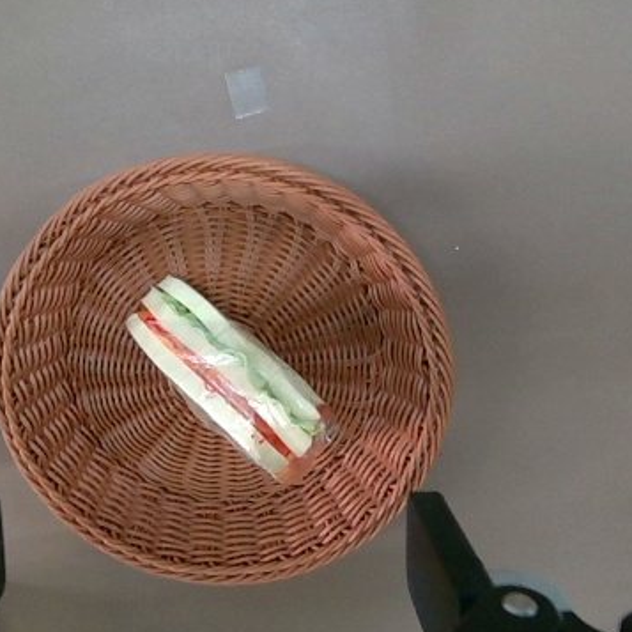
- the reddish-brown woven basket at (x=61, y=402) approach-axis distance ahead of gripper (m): 0.31
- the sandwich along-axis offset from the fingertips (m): 0.23
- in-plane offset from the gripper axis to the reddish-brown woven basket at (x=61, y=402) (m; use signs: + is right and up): [-0.12, -0.11]
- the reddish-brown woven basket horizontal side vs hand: left
